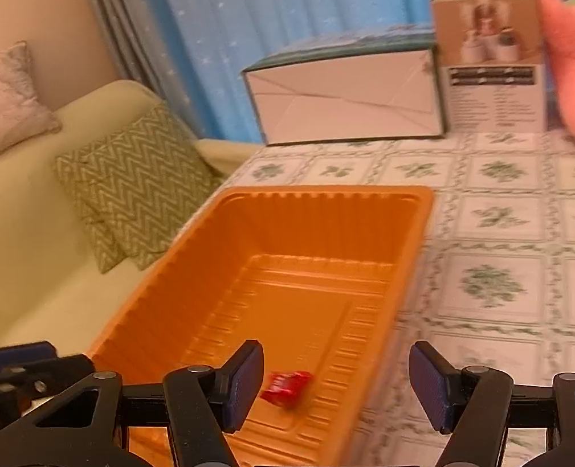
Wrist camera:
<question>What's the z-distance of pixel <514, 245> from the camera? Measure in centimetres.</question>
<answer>33.3 centimetres</answer>
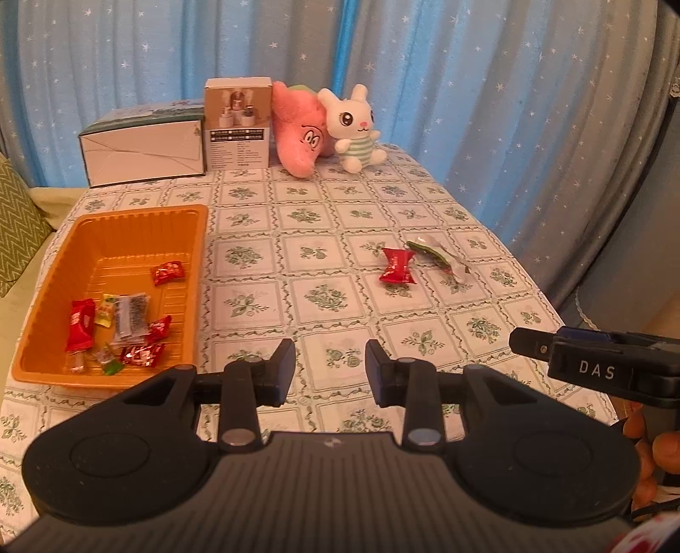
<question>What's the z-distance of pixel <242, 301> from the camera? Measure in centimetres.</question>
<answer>38.5 centimetres</answer>
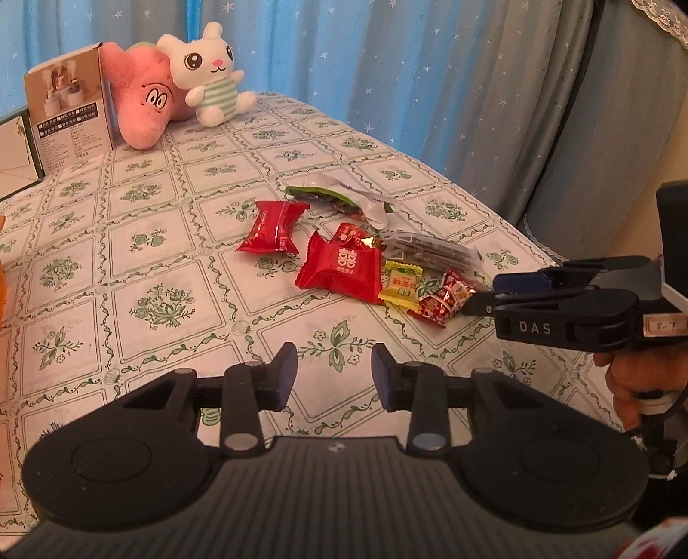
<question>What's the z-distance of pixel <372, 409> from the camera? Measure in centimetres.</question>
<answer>18.3 centimetres</answer>
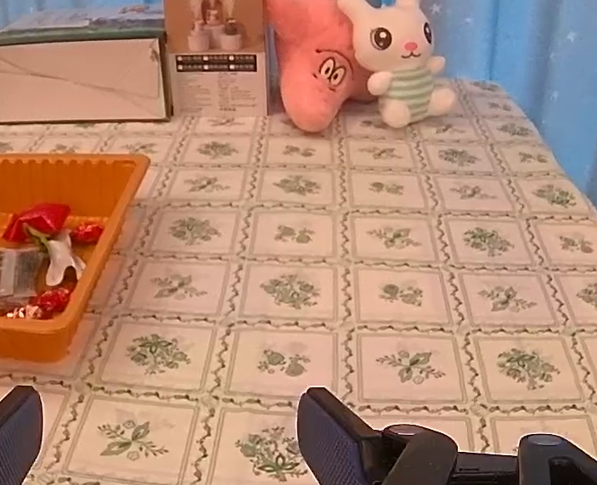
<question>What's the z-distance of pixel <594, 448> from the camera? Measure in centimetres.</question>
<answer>42.9 centimetres</answer>
